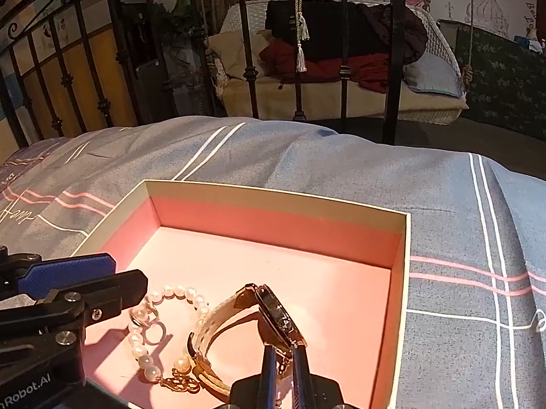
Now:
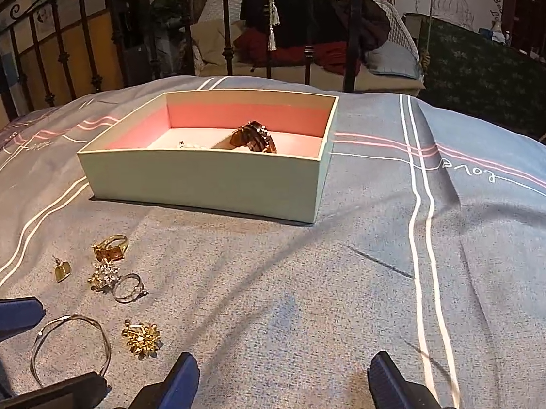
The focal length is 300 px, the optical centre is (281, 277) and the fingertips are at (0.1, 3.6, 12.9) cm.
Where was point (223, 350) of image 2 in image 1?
out of view
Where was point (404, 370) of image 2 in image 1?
out of view
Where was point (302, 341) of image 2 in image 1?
out of view
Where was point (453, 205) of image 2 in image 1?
out of view
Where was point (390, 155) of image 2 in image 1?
[470, 309]
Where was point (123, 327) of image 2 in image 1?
out of view
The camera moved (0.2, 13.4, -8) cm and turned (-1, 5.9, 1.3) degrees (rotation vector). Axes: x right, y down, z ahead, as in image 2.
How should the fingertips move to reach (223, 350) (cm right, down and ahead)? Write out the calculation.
Same point in image 1: out of view, so can't triangulate
Depth by eye ≈ 13.1 cm
Right of the camera ≈ -2.7 cm
Down from the camera ≈ 3.3 cm
Offset = (right, down, depth) − fingertips = (-2.7, 3.3, 13.1) − (0.1, 3.6, 12.9) = (-2.8, -0.3, 0.2) cm
Would closing now pinch that exact spot? maybe
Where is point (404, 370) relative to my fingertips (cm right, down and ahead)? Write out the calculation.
Same point in image 1: out of view, so can't triangulate
Depth by eye ≈ 12.1 cm
Right of the camera ≈ 5.5 cm
Down from the camera ≈ 4.2 cm
Offset = (right, down, depth) − fingertips = (5.5, 4.2, 12.1) − (0.1, 3.6, 12.9) = (5.4, 0.6, -0.8) cm
Would closing now pinch that exact spot? no
